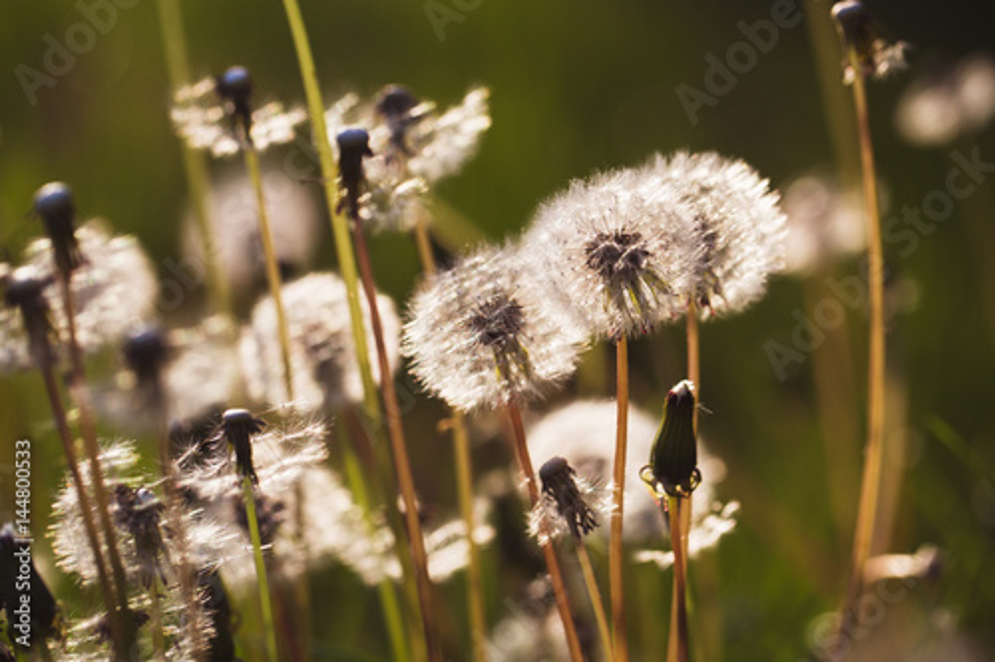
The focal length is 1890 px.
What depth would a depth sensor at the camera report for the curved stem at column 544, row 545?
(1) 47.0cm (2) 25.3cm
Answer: 1
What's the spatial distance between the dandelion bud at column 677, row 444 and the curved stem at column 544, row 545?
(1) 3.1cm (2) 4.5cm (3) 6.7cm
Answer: 2
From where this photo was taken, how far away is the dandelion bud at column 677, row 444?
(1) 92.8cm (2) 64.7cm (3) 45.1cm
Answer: 3
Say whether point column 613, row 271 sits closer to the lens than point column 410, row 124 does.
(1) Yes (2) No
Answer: 1
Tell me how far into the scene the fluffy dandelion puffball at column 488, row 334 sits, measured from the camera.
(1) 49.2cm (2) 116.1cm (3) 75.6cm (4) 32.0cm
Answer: 1
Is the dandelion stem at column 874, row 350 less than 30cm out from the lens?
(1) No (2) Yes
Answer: 1
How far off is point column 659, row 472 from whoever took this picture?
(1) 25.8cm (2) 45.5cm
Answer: 2
